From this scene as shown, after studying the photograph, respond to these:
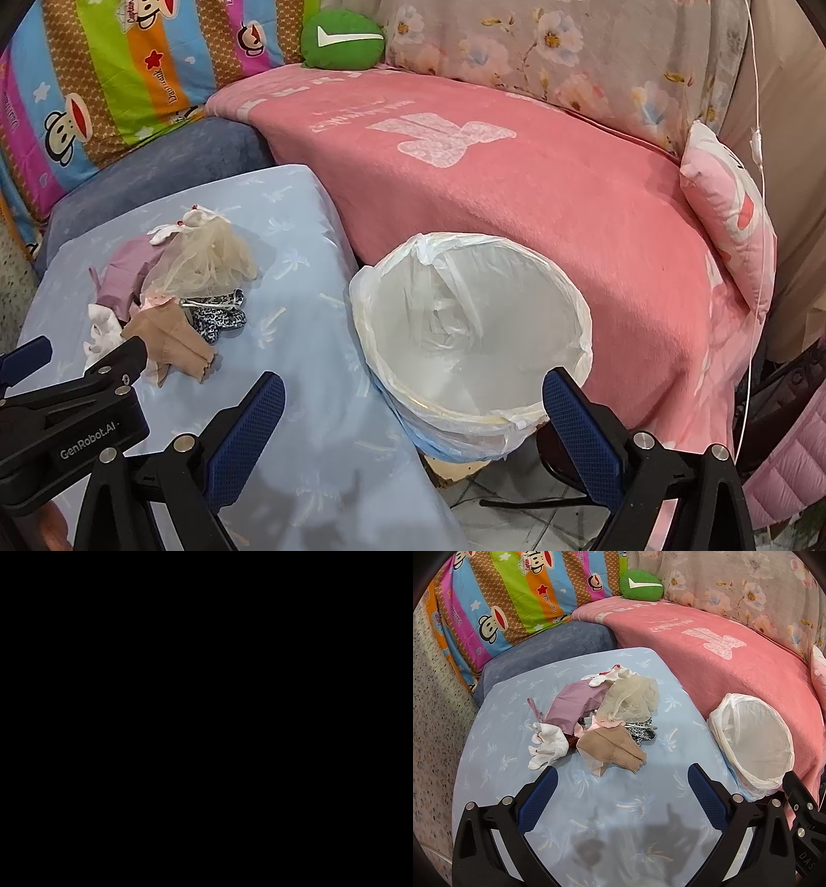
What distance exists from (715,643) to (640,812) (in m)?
0.568

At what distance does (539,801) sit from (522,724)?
1.059ft

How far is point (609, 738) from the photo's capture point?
0.235 metres

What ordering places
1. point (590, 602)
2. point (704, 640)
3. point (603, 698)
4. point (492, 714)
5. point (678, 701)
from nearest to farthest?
1. point (603, 698)
2. point (678, 701)
3. point (492, 714)
4. point (704, 640)
5. point (590, 602)

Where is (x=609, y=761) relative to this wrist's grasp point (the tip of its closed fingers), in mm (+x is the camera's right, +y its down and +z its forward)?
(-21, 32, 113)

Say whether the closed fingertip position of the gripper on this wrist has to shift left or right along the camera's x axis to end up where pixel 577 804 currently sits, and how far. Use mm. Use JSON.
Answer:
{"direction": "left", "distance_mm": 72}

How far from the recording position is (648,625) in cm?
56.1

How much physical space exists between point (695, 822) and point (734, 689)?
379 mm

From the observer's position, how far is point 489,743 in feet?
0.995

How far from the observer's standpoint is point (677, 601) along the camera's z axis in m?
0.924

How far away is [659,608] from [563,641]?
58.0 centimetres

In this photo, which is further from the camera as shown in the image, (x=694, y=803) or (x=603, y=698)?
(x=603, y=698)

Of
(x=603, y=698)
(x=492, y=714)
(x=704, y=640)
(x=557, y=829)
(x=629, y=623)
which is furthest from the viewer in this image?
(x=629, y=623)

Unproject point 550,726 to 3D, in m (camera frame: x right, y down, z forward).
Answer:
(-0.123, 0.011, 0.249)

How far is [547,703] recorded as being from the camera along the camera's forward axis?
14.56 inches

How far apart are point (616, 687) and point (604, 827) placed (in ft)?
0.745

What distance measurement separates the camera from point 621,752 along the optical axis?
0.791ft

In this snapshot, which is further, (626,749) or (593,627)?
(593,627)

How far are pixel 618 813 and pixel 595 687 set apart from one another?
21.4 cm

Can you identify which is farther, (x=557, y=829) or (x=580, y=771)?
(x=580, y=771)

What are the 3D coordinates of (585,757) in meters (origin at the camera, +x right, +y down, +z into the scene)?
(-0.059, 0.059, 0.238)

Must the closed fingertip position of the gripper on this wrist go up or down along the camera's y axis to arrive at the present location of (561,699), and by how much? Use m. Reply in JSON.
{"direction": "up", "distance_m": 0.070}

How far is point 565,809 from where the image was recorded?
0.213 m

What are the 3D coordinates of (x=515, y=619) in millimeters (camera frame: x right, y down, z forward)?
(-628, -588, 628)

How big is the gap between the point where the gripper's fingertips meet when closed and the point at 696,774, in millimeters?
61

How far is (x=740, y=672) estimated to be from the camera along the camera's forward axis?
35.0 cm

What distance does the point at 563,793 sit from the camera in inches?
9.09
